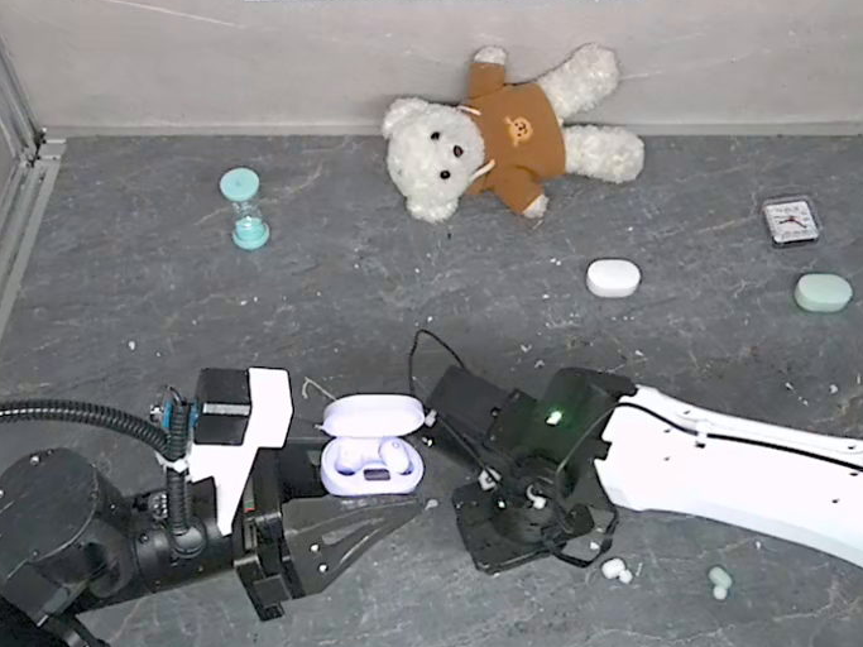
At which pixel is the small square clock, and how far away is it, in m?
(790, 220), 1.111 m
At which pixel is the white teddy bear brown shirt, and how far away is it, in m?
(508, 139), 1.126 m
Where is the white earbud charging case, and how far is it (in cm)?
(607, 277), 106.4 cm
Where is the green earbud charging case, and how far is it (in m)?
(818, 291), 1.056 m
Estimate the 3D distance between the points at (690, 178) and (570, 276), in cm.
23.3
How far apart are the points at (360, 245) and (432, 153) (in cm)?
14.2
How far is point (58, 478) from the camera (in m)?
0.463
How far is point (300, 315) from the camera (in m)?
1.056
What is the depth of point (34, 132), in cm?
124.9
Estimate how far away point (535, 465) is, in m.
0.581
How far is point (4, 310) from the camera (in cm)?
107.1
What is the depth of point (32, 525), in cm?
45.2
